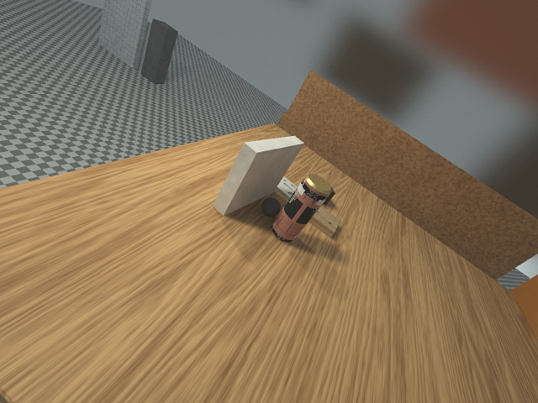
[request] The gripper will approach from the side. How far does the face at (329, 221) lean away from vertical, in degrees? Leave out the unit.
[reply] 89
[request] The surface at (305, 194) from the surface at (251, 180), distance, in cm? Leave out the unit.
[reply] 9.8
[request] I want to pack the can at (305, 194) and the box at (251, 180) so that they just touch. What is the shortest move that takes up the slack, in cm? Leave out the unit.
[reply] 6.4
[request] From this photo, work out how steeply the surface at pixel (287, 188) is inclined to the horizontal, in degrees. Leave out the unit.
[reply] 2
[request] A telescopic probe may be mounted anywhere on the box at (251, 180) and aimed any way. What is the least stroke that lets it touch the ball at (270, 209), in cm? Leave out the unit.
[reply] 1.9
